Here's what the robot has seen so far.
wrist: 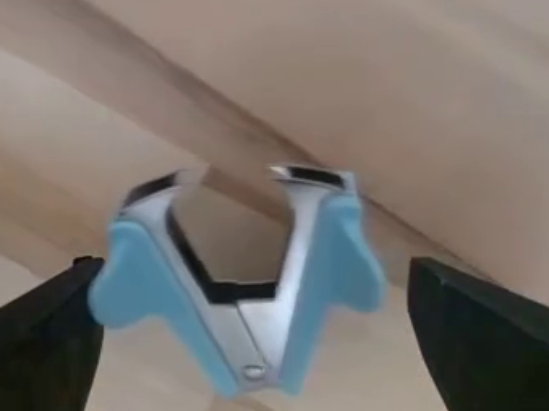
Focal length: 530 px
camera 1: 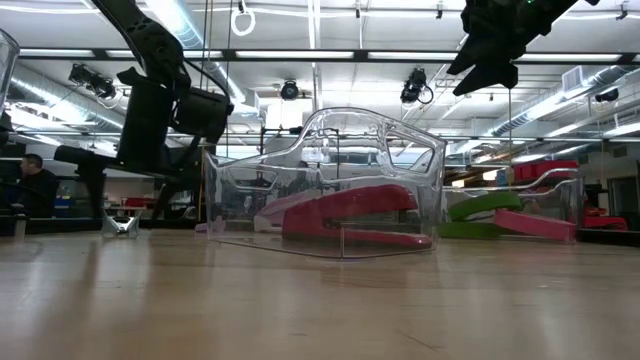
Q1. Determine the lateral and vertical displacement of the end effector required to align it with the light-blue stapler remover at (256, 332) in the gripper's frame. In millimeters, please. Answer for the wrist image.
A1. 2 mm to the left, then 5 mm down.

